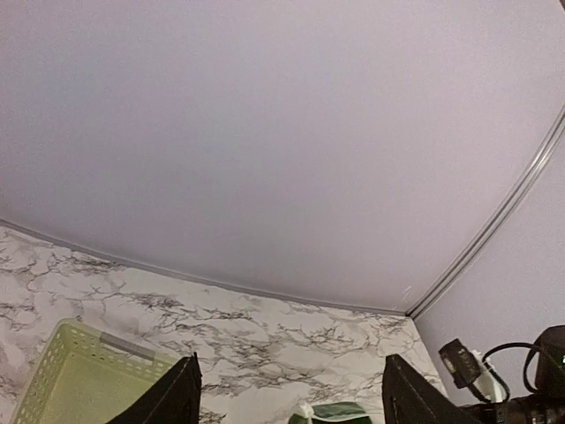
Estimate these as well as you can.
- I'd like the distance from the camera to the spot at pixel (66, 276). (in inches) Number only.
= 17.5
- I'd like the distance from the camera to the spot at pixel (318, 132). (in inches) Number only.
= 19.2
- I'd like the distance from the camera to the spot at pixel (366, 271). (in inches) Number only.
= 28.0
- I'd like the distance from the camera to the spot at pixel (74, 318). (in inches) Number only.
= 15.5
